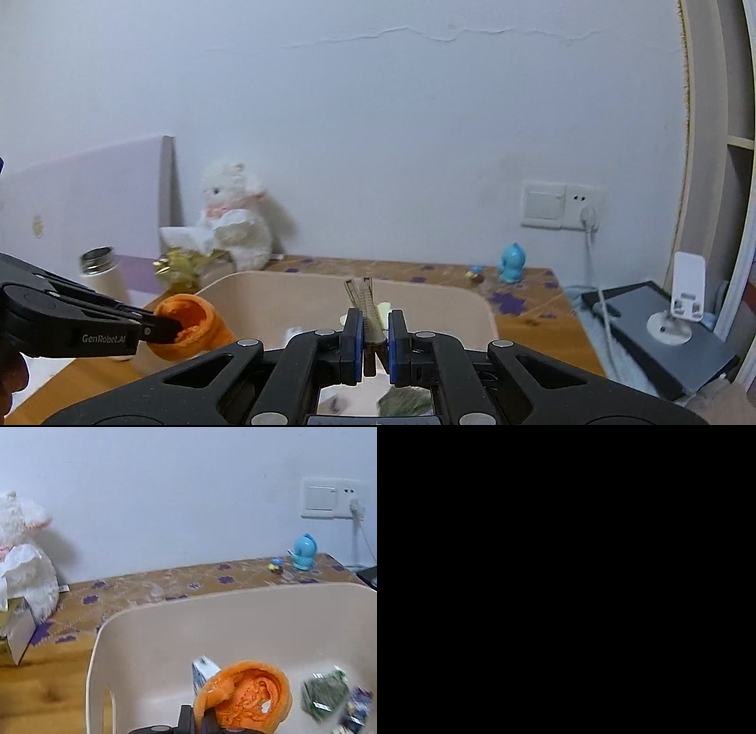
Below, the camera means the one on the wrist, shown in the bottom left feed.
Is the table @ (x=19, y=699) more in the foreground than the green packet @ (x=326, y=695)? no
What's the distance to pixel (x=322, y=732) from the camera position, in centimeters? 29.4 centimeters
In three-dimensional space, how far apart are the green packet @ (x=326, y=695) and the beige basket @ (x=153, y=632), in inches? 7.4 inches
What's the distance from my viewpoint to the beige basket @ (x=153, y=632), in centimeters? 32.3 centimeters
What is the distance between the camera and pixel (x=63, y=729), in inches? 12.6 inches
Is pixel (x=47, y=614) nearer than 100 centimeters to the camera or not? yes
